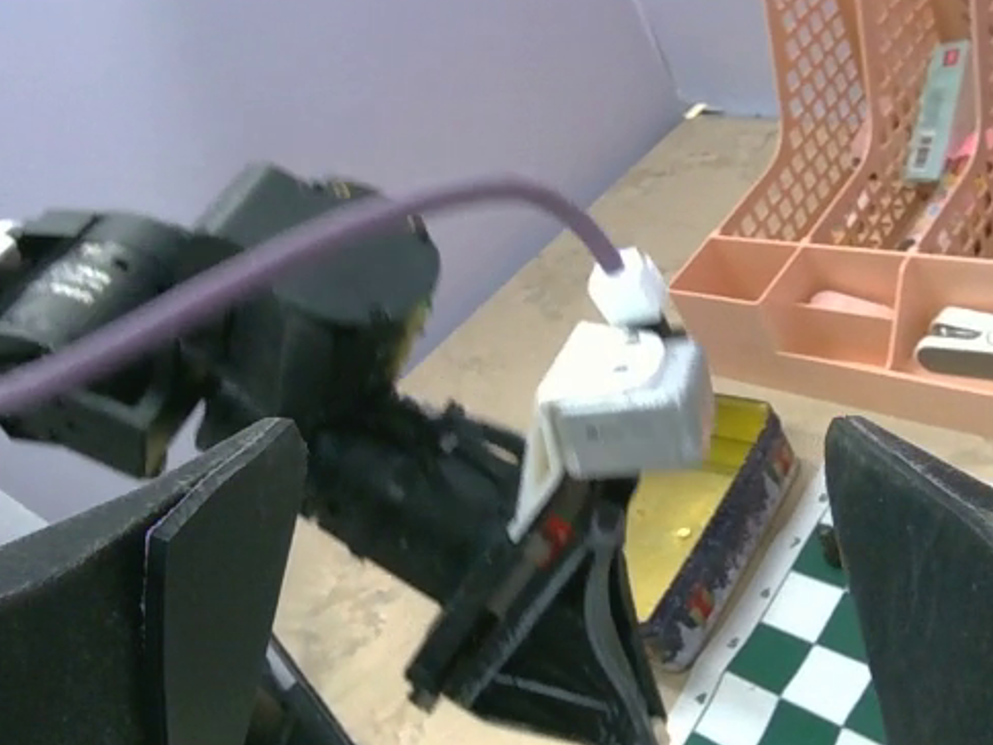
gap between jaw tips and the board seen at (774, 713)? Reply in plain English.
The board is located 38.4cm from the end effector's fingertips.
